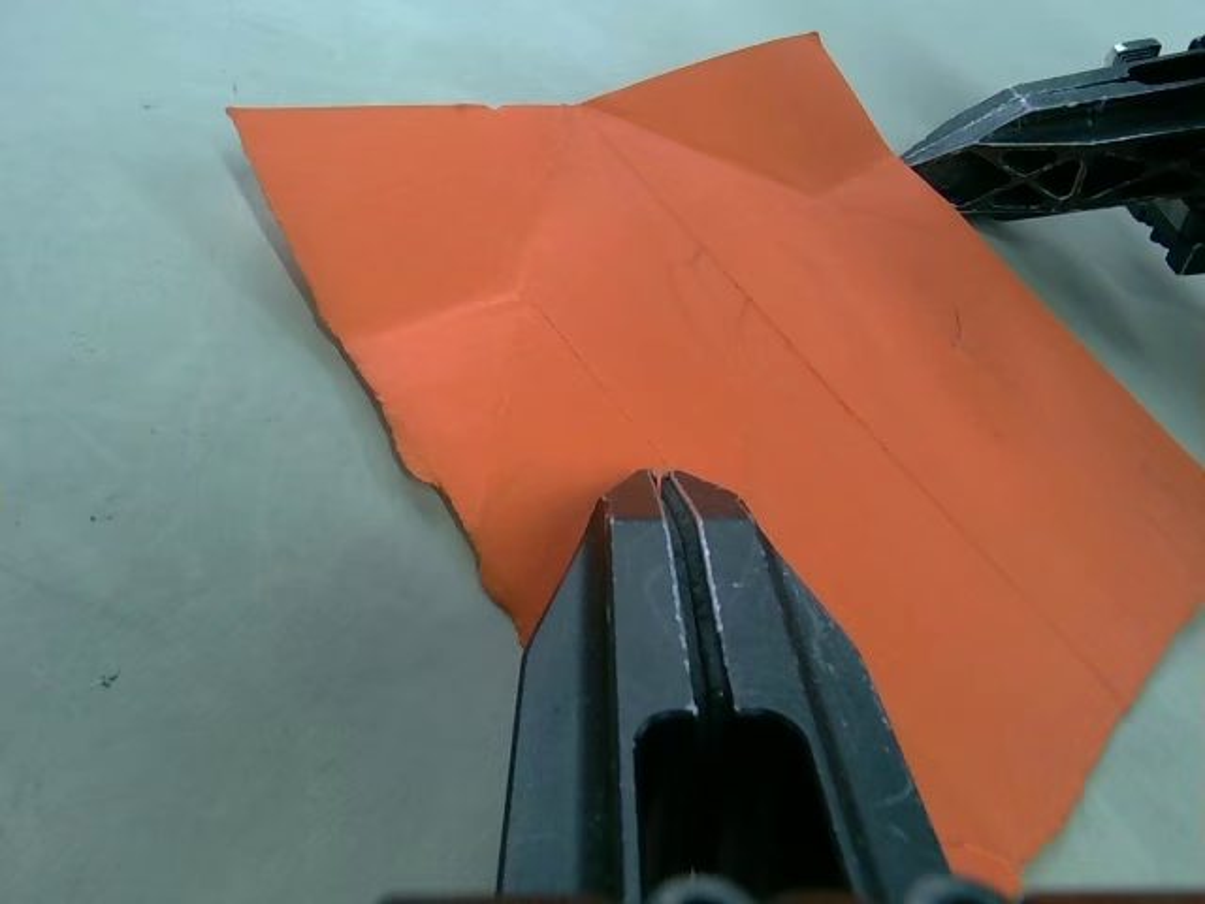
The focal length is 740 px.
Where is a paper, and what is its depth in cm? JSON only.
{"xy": [688, 272], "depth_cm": 12.9}
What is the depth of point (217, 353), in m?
0.10
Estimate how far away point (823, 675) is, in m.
0.06
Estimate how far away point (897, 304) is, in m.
0.15
